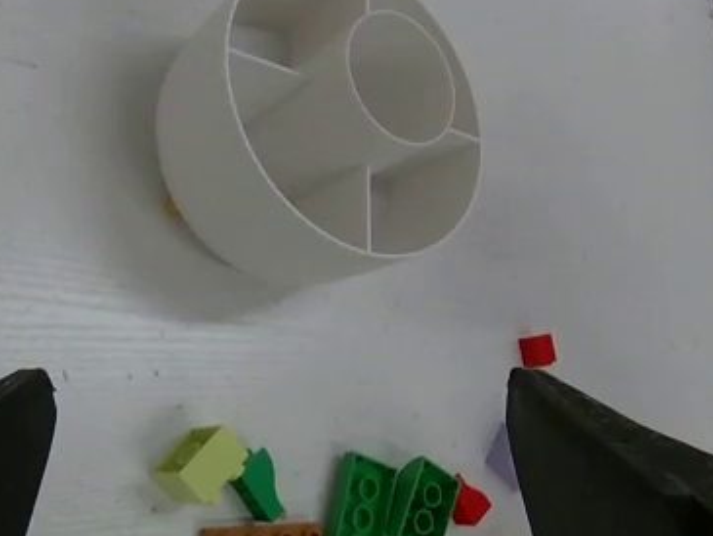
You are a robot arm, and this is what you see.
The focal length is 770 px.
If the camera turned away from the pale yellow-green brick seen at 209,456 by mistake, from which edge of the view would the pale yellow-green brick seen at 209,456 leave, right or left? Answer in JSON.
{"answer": "left"}
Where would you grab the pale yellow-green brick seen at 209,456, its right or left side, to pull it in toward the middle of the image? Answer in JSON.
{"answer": "right"}
